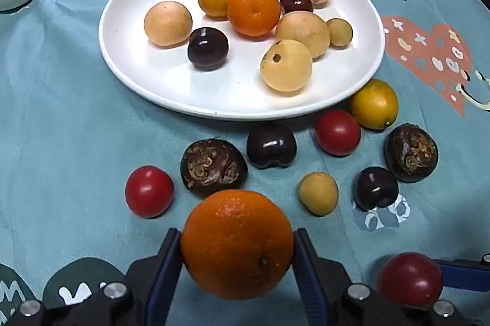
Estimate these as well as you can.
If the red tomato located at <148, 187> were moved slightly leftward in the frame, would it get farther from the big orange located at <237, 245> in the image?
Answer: Yes
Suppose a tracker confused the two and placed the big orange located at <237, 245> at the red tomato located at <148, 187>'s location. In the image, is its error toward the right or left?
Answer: Left
